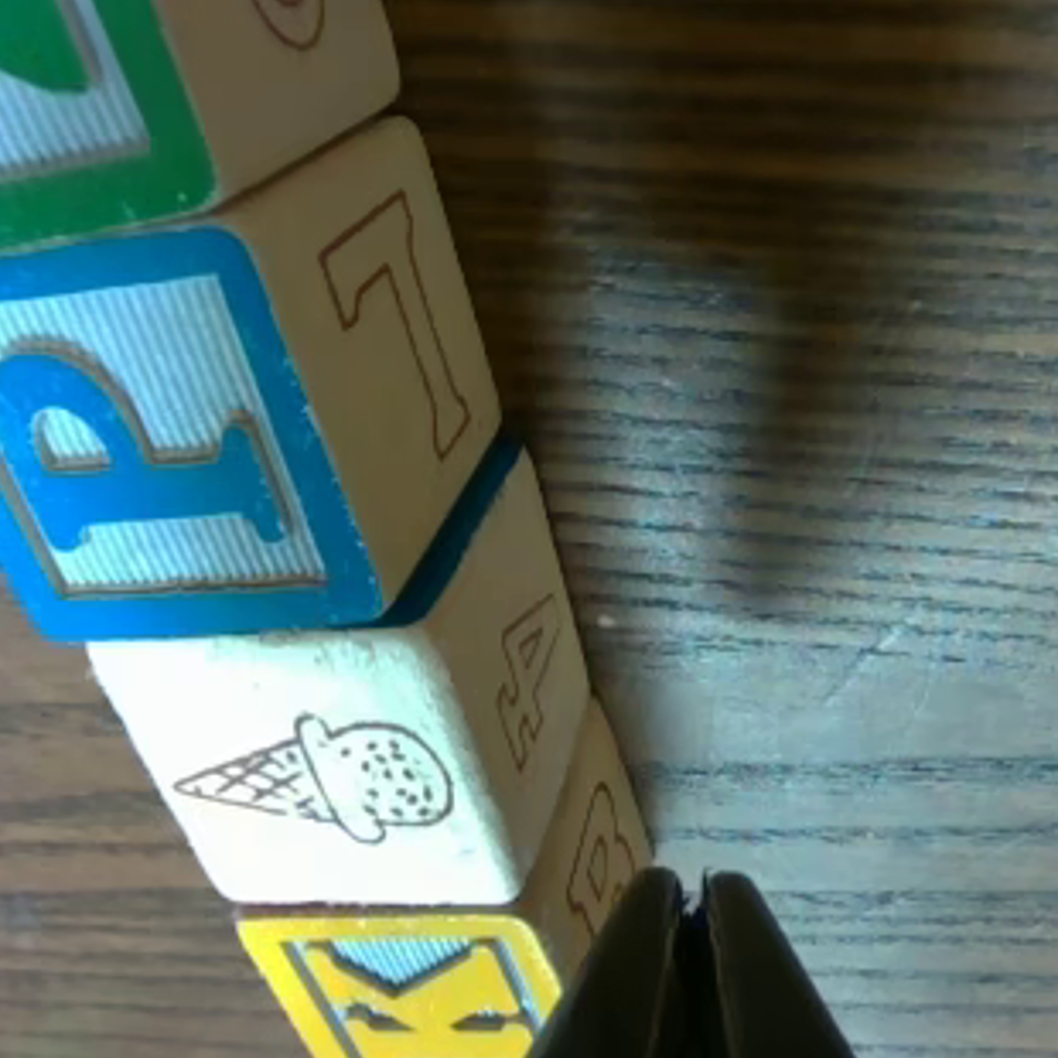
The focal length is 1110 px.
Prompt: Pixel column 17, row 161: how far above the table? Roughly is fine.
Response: It's 3 centimeters up.

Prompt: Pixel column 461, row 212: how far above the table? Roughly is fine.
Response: It's 0 centimeters up.

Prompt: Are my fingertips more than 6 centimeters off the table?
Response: no

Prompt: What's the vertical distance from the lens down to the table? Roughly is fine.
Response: The camera is at 9 centimeters.

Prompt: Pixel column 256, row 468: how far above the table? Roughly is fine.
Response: Its height is 3 centimeters.

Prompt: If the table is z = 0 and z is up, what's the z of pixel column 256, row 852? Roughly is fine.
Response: Its height is 3 centimeters.

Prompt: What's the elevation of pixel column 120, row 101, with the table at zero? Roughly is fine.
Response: Its height is 3 centimeters.

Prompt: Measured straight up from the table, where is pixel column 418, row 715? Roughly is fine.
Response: It's 3 centimeters up.

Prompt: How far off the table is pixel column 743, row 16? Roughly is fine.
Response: It's 0 centimeters up.

